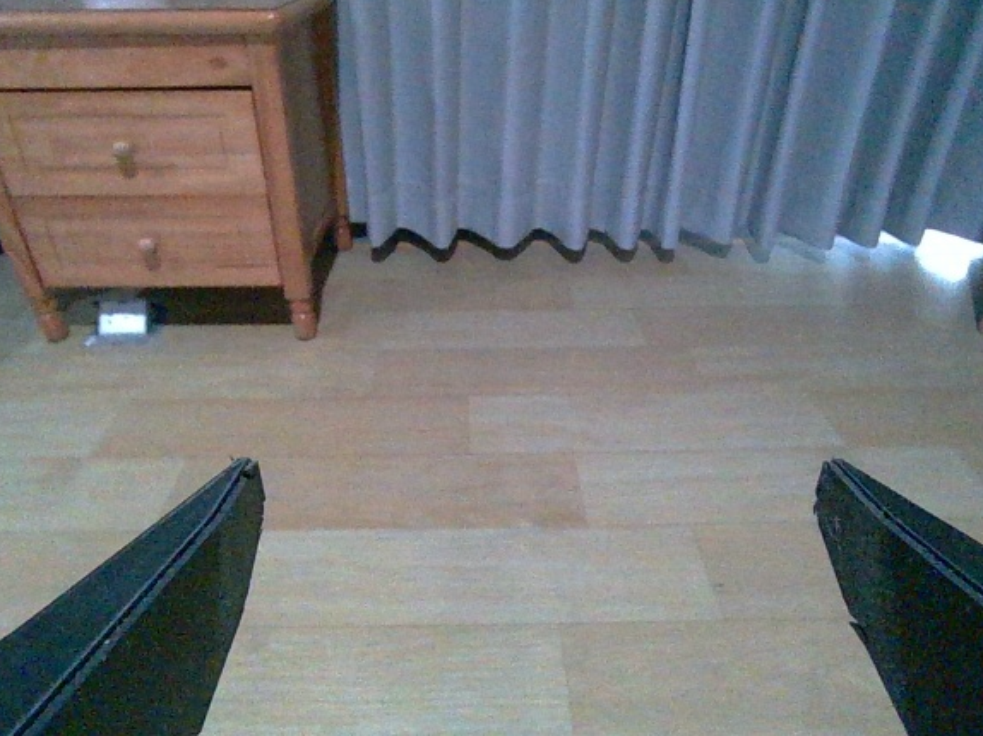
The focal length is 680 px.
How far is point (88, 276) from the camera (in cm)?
103.3
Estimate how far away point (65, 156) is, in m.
0.94
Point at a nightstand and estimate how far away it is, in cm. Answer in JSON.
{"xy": [154, 144], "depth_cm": 92.9}
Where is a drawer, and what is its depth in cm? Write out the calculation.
Position in the image: (62, 144)
Edges: (119, 93), (119, 194)
Span in the image = 194 - 93 = 101 px
Physical span ≈ 14.0 cm
Distance from the camera = focal length × physical span / span in the image = 680 × 14.0 / 101 = 94.3 cm
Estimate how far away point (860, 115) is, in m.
1.17
